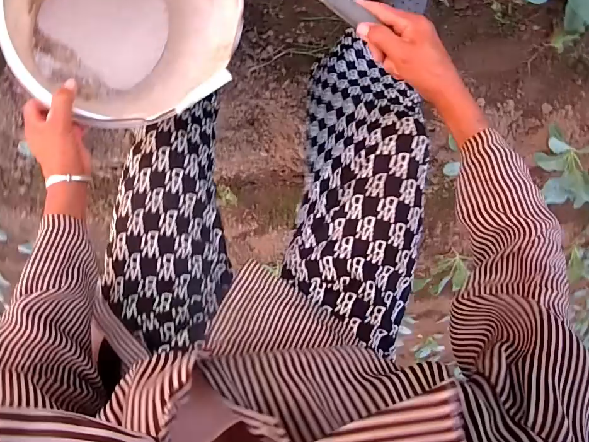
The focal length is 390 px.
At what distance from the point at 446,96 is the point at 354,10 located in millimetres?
132

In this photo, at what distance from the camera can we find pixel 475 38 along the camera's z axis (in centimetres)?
86.6

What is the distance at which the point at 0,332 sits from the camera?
10.92 inches

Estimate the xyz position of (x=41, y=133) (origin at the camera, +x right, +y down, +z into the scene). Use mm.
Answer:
(-266, -88, 339)

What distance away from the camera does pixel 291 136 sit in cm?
102.3

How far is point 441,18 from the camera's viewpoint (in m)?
0.818

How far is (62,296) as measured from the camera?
0.333m

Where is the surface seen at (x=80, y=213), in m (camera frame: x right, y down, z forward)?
(-0.227, -0.003, 0.370)

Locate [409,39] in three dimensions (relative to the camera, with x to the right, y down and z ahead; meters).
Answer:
(0.127, -0.173, 0.350)

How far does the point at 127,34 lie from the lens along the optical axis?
0.619 meters

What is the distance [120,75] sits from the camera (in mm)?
660

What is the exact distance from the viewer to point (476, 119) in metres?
0.350

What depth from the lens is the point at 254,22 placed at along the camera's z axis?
0.814 metres

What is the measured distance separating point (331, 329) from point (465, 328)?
0.172 meters
